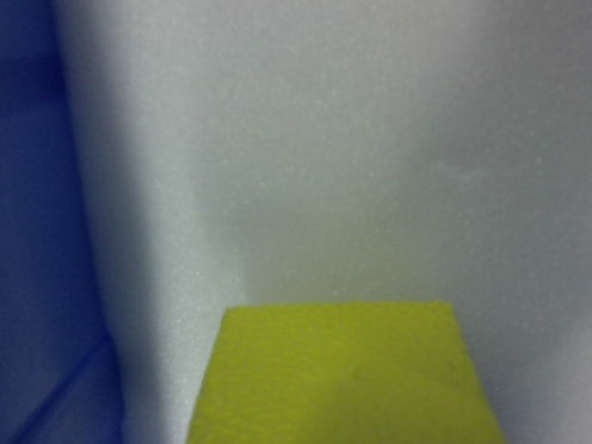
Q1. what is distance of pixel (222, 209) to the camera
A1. Close to 0.17 m.

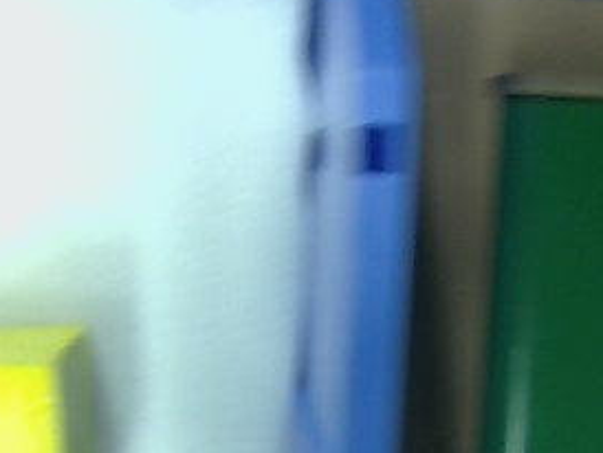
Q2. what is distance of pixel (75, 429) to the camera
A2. Close to 0.29 m.

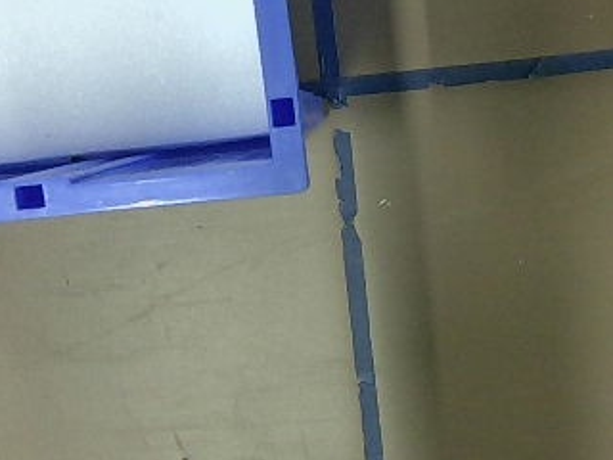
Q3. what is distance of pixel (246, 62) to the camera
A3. Close to 0.43 m.

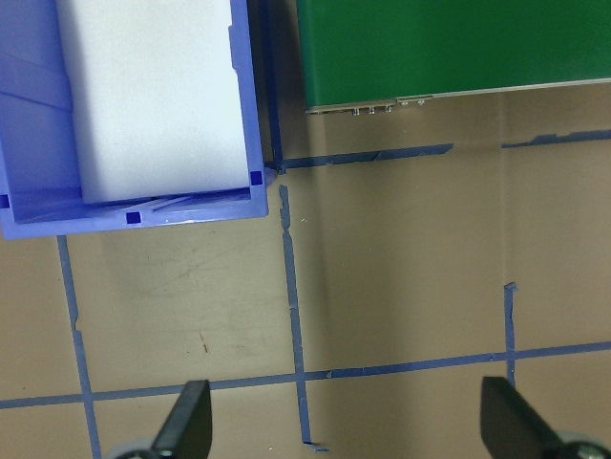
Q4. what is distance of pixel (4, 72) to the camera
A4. Close to 0.33 m.

